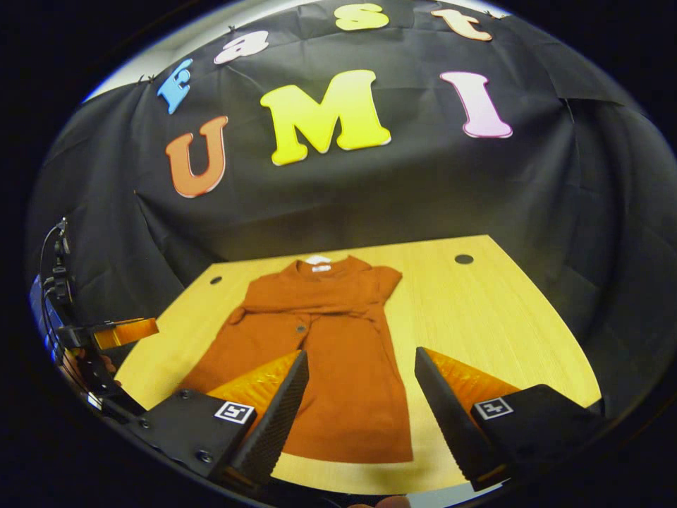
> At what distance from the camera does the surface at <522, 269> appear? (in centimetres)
68.9
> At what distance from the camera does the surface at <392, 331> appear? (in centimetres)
40.8
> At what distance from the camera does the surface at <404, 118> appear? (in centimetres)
52.1
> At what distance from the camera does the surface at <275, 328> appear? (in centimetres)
46.2
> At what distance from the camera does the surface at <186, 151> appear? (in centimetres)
61.4
